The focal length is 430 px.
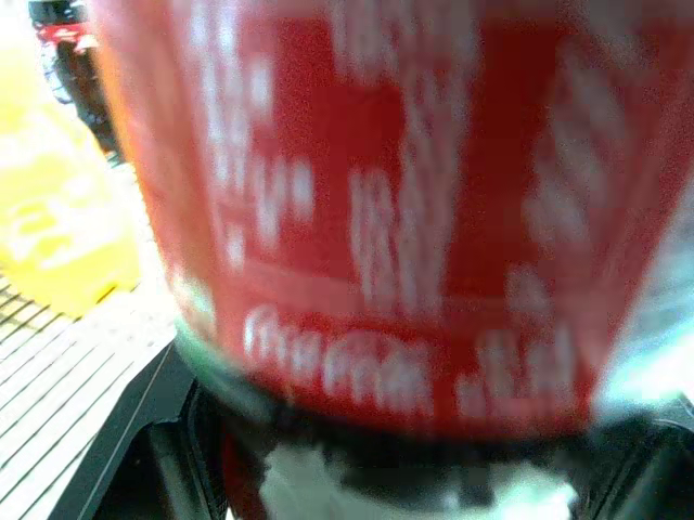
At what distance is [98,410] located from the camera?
0.172m

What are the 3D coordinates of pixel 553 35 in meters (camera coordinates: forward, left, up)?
(0.038, -0.019, 0.021)

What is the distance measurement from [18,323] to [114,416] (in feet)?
0.679

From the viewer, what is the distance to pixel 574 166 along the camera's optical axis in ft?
0.143

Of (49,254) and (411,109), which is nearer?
(411,109)

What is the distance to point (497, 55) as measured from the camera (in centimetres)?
3.9

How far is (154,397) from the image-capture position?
0.208 feet

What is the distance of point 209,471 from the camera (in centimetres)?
6.8

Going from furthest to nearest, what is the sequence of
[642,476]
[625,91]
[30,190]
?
[30,190], [642,476], [625,91]

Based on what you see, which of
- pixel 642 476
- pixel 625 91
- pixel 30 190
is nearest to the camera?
pixel 625 91

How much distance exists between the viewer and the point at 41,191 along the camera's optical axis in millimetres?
175

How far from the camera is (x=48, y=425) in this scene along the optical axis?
0.170 metres

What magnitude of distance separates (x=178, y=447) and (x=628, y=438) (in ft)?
0.219

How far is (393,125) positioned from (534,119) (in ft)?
0.045

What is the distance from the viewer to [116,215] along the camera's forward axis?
20.9 cm

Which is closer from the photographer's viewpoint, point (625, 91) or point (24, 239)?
point (625, 91)

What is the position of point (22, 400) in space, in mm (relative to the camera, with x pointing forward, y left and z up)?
(181, 139, -60)

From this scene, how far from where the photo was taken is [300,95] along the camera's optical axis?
43 mm

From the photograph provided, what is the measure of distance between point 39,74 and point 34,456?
0.154m

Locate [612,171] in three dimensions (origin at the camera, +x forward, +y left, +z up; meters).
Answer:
(0.045, -0.028, 0.010)

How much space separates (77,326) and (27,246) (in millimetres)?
52

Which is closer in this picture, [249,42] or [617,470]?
[249,42]

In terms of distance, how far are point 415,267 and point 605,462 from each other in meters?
0.046
